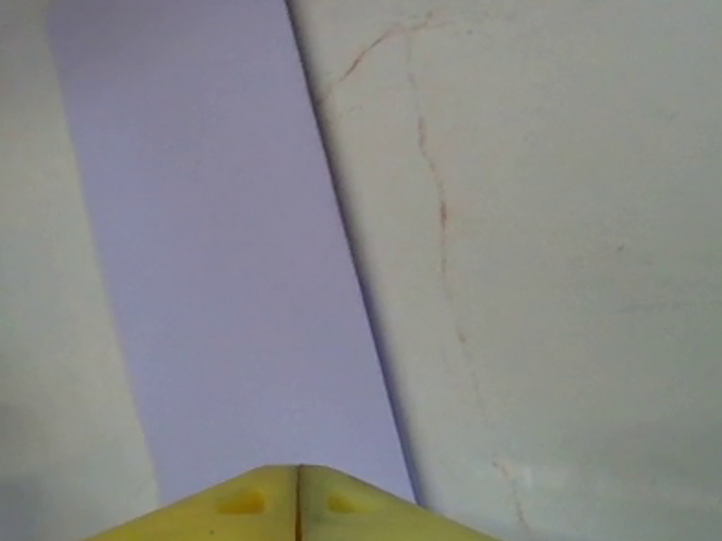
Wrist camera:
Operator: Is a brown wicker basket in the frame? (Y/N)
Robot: N
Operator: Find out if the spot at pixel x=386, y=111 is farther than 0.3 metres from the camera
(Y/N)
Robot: N
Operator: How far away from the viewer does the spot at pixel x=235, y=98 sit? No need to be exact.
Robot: 0.16 metres
